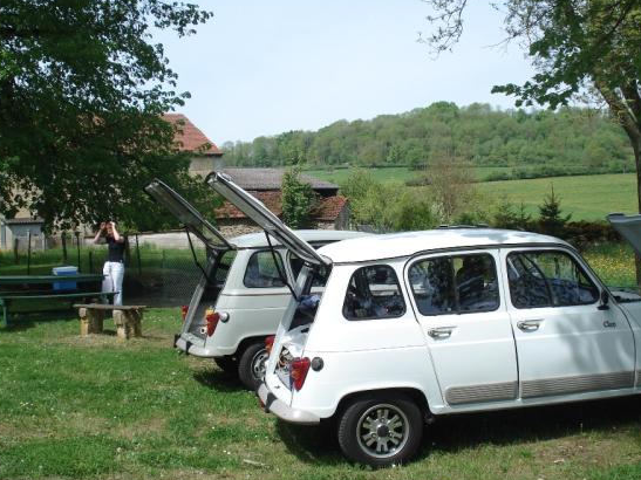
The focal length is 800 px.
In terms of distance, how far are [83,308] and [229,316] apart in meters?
5.19

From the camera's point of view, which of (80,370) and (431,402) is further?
(80,370)

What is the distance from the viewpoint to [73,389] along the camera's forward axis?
9.34 metres

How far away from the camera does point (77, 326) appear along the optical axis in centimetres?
1487

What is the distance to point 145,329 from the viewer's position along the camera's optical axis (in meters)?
14.5

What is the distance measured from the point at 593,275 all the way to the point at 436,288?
1501mm

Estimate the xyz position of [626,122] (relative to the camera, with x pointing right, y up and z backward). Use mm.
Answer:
(9303, 3581, -24332)

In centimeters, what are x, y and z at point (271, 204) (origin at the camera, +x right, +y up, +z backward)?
(-332, 241, -5394)

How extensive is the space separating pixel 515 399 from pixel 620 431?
115 centimetres

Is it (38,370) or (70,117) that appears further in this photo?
(70,117)

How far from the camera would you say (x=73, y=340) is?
43.6 ft

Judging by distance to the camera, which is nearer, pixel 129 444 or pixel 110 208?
pixel 129 444

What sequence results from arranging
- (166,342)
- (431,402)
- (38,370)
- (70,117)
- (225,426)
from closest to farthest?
(431,402), (225,426), (38,370), (166,342), (70,117)

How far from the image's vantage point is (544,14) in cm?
1415

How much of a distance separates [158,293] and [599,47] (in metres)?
13.5

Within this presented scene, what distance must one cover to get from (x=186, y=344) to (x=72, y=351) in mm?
3013

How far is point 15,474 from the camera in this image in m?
6.44

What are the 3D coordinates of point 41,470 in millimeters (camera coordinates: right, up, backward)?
(-2278, -1881, -6496)

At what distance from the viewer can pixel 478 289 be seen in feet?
23.0

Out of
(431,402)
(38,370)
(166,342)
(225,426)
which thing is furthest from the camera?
(166,342)

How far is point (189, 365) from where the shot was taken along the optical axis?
11.0 metres

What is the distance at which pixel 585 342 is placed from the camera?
6.98 meters

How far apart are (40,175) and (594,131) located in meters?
53.8
